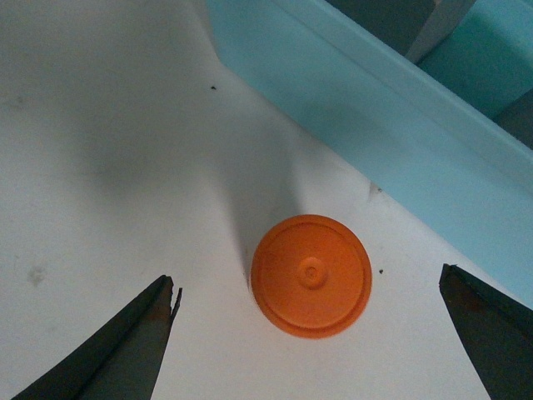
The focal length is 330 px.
The gripper needs to line up with the orange cylinder seen at 311,274; what side-to-side move does that take?
Right 0.3in
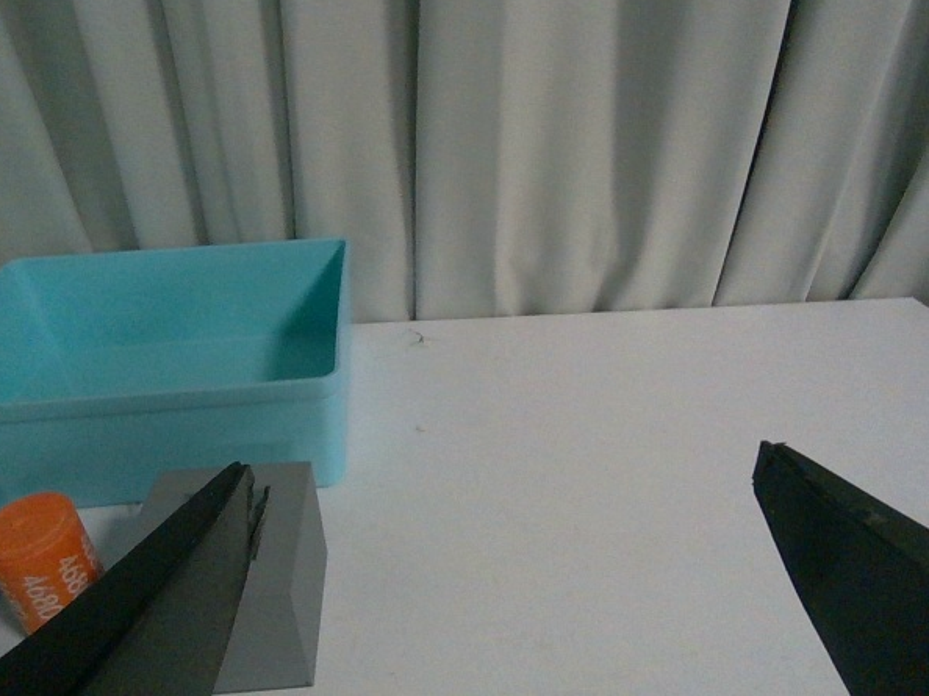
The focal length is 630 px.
The gripper needs to line up with the cylinder; what side-to-side move does that take?
Left 8.1in
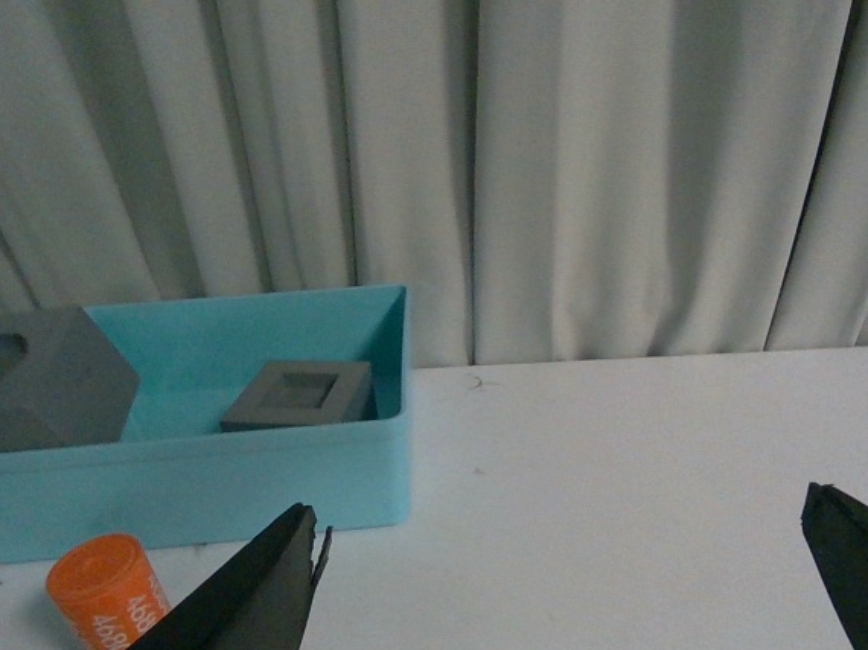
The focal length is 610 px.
The gripper needs to line up with the cylinder; what side-to-side move does that take?
Left 8.1in
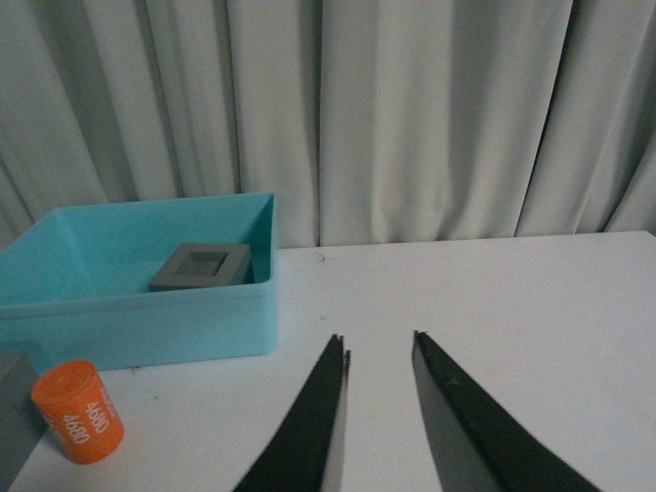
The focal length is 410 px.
The gripper needs to line up with the cylinder; what side-to-side move does that take?
Left 8.1in
